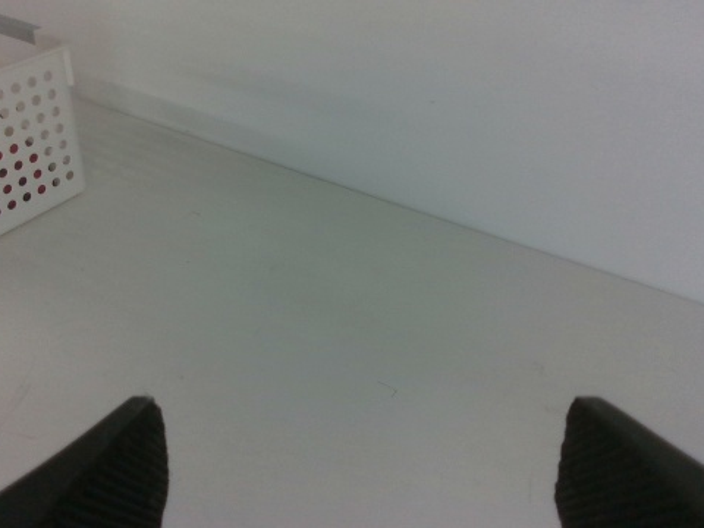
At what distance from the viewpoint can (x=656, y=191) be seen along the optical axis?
0.520 metres

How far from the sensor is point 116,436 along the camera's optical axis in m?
0.097

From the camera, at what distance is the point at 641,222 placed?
0.539 meters

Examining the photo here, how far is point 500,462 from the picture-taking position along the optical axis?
1.363 feet

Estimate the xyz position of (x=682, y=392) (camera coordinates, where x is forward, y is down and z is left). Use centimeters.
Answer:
(46.6, 8.8, -22.7)

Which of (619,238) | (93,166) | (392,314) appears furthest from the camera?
(93,166)

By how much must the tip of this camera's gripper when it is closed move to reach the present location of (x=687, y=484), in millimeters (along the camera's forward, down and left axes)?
(-32, -3, -40)

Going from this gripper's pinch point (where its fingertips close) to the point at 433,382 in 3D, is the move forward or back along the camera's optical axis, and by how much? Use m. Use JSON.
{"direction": "forward", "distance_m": 0.348}

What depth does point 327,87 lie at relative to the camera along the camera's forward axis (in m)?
0.626

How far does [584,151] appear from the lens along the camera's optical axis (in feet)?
1.749

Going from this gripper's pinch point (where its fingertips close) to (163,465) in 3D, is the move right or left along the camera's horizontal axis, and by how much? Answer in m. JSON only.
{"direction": "left", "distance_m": 0.036}

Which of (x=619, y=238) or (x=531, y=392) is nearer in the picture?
(x=531, y=392)

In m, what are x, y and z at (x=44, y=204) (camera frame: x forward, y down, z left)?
(0.608, -0.055, 0.284)

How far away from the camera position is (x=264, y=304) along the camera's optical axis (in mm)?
524

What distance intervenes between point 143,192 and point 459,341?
347 millimetres

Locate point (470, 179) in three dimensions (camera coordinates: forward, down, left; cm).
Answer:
(60.0, -7.6, -10.6)

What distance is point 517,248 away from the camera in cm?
59.4

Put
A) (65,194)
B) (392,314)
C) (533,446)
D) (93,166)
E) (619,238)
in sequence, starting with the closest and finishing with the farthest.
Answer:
1. (533,446)
2. (392,314)
3. (619,238)
4. (65,194)
5. (93,166)

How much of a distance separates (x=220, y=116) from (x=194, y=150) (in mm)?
47

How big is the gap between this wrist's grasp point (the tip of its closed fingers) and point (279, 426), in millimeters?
325

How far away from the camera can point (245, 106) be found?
69.5cm

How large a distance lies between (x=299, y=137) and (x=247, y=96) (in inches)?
2.79

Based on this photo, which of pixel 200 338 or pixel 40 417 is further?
pixel 200 338

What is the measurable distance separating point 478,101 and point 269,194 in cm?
22.1

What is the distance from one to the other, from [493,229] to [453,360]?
0.572 ft

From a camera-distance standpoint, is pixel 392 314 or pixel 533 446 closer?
pixel 533 446

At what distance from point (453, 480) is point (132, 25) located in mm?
582
